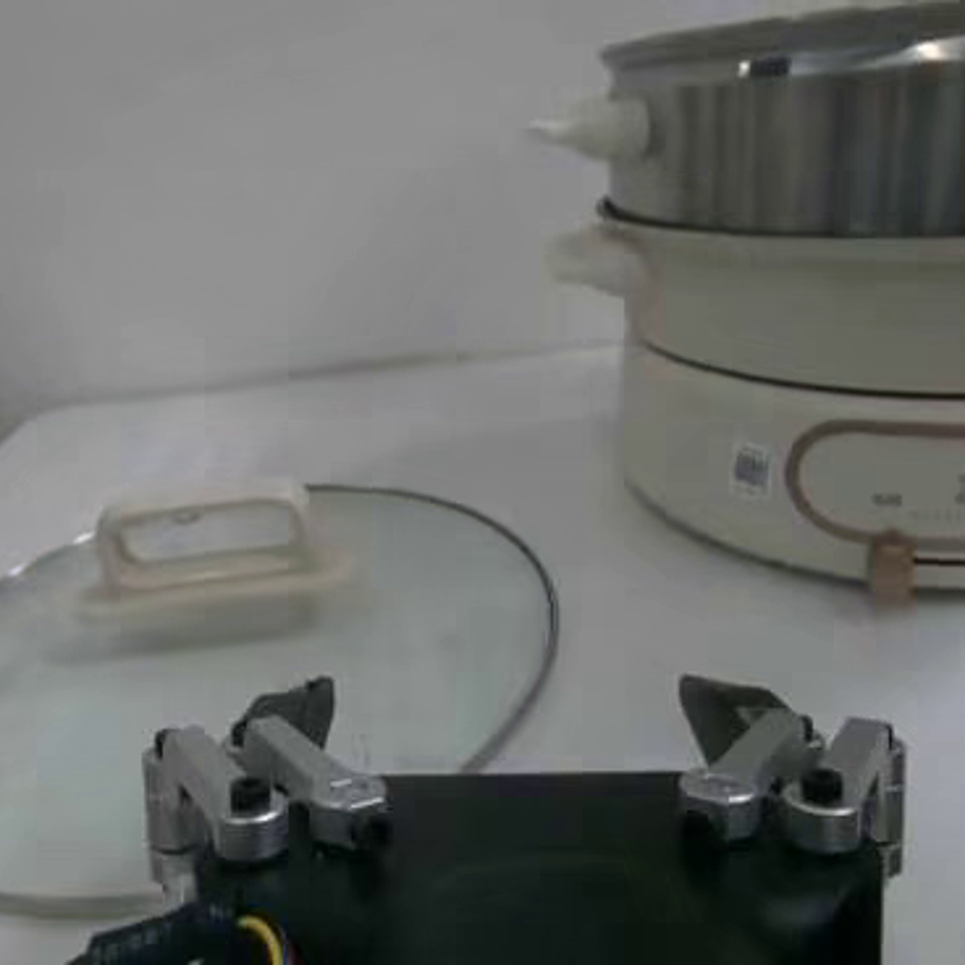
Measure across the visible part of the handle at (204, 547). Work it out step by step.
Real span ≈ 4.1 cm
Edge pixels: (198, 490), (209, 584)
Apparent span = sqrt((209 - 198)^2 + (584 - 490)^2) = 95 px
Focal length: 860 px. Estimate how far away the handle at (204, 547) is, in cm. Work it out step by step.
Depth = focal length * real span / apparent span = 860 * 4.1 / 95 = 37.1 cm
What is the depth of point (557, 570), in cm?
40.7
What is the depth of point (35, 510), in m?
0.52
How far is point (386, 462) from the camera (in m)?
0.54
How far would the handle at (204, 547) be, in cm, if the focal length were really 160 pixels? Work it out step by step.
Depth = focal length * real span / apparent span = 160 * 4.1 / 95 = 6.9 cm
